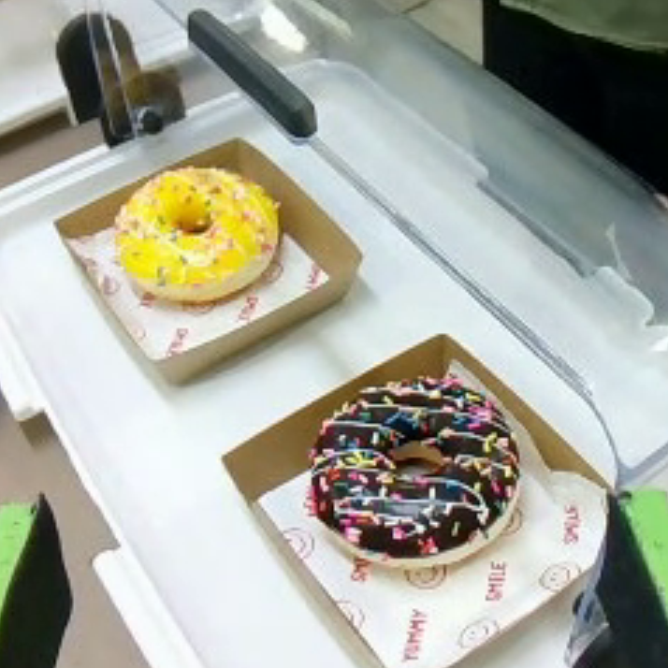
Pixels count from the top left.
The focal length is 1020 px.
### Could you tell me the width of the donut @ x=416, y=458?
1: 9.1 centimeters
2: 5.5 centimeters
1

### Could you estimate how far the donut @ x=416, y=458 is from the camera?
1: 7.1 centimeters
2: 43.3 centimeters
3: 13.0 centimeters
4: 23.8 centimeters
2

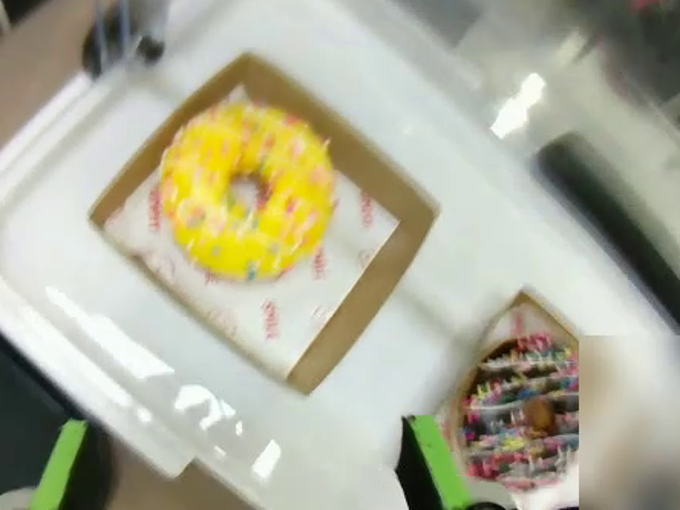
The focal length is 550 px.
### Could you tell me the width of the yellow donut @ x=239, y=242?
1: 8.9 centimeters
2: 5.0 centimeters
3: 15.8 centimeters
4: 28.2 centimeters
1

### Could you estimate how far the yellow donut @ x=239, y=242 is from the camera?
1: 57.4 centimeters
2: 5.9 centimeters
3: 27.0 centimeters
4: 12.7 centimeters
3

